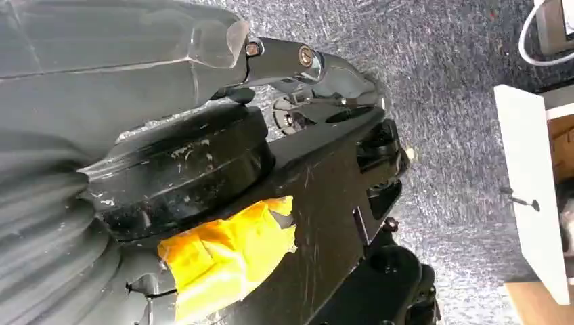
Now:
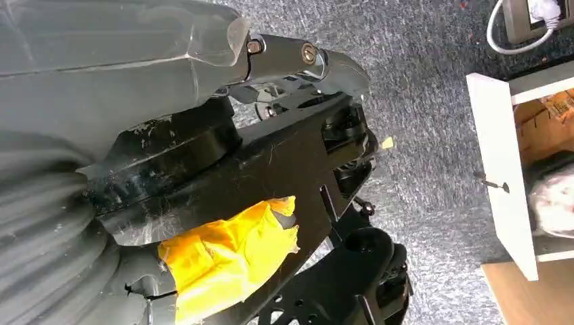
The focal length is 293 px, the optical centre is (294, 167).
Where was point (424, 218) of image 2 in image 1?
[444, 232]
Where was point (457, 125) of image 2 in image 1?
[483, 138]
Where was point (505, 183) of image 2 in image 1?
[535, 200]
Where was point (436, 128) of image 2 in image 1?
[460, 141]
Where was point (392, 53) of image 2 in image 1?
[416, 62]
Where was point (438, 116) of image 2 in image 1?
[463, 128]
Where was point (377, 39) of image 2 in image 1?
[401, 48]
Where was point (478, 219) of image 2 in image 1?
[503, 236]
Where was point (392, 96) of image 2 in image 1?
[415, 107]
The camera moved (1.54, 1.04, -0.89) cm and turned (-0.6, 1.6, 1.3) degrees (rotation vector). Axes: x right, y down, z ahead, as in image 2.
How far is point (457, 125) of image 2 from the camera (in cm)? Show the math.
Same point in image 1: (483, 138)
Lens distortion: small
Without the rotation = (483, 138) rotated by (0.6, -1.6, -1.3) degrees = (471, 131)
Parallax in x = 471 - 457 = 14 px
Pixels from centre = 471 - 294 = 177 px
Depth = (focal length · move right - pixels from centre · move ahead) / parallax = (293 · 1.54 - 177 · (-0.89)) / 14 = (451.22 - (-157.53)) / 14 = 608.75 / 14 = 43.5 cm
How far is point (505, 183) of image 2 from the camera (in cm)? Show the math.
Same point in image 1: (535, 200)
Lens distortion: small
Without the rotation = (535, 200) rotated by (0.6, -1.6, -1.3) degrees = (522, 191)
Parallax in x = 522 - 505 = 17 px
Pixels from centre = 522 - 294 = 228 px
Depth = (focal length · move right - pixels from centre · move ahead) / parallax = (293 · 1.54 - 228 · (-0.89)) / 17 = (451.22 - (-202.92)) / 17 = 654.14 / 17 = 38.5 cm
